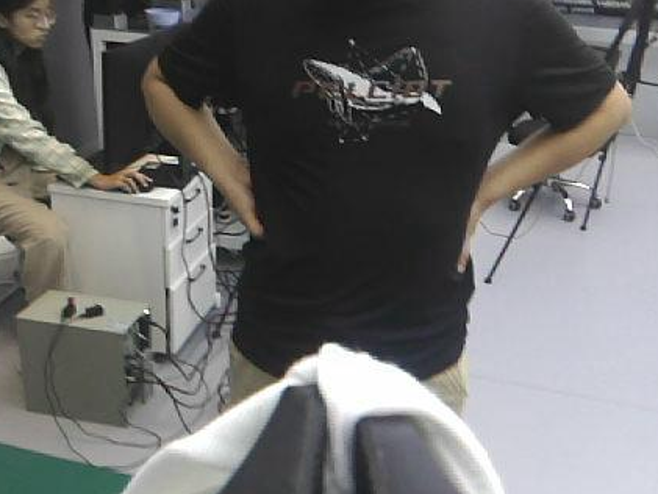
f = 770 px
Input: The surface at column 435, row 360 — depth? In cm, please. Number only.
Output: 112
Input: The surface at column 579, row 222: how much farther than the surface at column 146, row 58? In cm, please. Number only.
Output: 182
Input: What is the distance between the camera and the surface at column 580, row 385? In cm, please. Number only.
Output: 262
